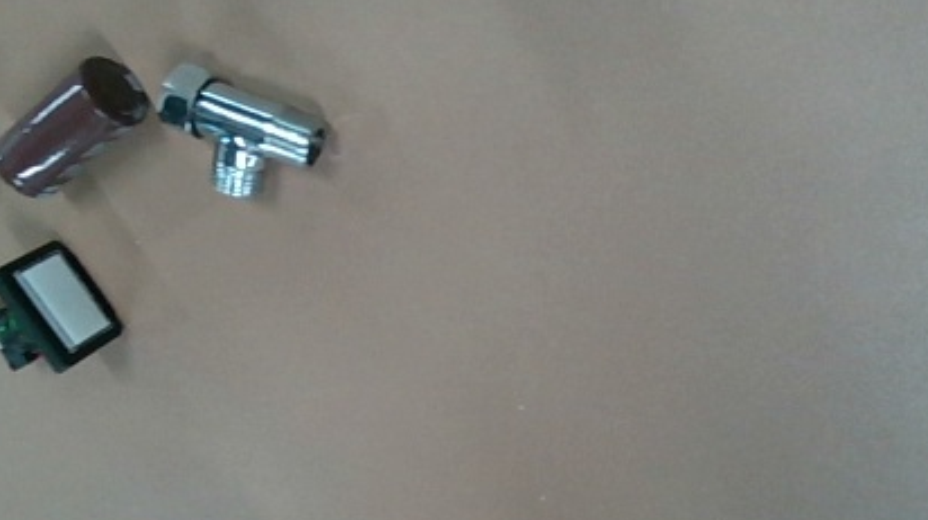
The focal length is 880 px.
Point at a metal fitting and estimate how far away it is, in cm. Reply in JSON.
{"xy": [255, 131], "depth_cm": 31.0}
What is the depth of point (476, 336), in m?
0.34
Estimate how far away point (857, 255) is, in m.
0.28
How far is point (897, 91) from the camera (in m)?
0.26
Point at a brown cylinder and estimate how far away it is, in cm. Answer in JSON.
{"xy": [100, 104], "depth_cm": 31.9}
